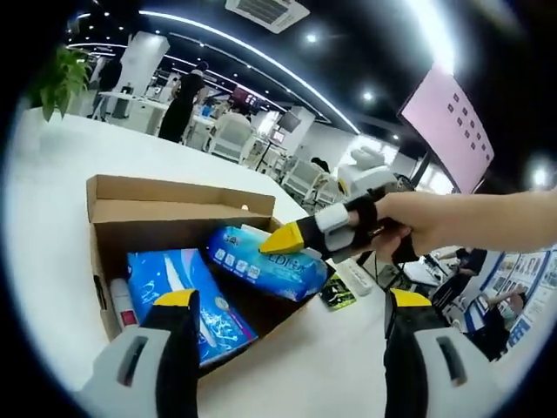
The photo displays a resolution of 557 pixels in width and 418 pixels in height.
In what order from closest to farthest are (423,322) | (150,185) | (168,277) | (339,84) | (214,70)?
(423,322) < (168,277) < (150,185) < (339,84) < (214,70)

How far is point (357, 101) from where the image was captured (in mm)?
3494

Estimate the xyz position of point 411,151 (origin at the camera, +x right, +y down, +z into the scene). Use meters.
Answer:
(3.233, -1.591, 3.915)

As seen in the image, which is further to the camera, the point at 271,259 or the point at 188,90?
the point at 188,90

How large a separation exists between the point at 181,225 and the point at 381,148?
5.53 meters

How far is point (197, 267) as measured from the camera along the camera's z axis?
184mm

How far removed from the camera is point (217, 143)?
2.07 meters

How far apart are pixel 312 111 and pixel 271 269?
6436mm

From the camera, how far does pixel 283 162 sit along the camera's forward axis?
3804 millimetres

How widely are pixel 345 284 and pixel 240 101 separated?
3.15 meters

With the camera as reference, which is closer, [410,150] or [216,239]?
[216,239]

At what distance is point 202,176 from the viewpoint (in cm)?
56.3

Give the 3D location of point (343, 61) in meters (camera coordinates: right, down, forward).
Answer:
(0.944, -2.641, 2.314)

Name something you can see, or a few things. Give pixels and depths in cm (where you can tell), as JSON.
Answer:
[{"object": "brown cardboard shoe box", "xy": [177, 213]}, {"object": "small bottle", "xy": [121, 300]}, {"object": "darker blue soft pack", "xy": [157, 273], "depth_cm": 14.3}]

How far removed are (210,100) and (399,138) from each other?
18.501ft

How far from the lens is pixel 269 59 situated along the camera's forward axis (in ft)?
9.61

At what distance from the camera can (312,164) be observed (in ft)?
9.48

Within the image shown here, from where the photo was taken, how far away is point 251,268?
18.7 cm
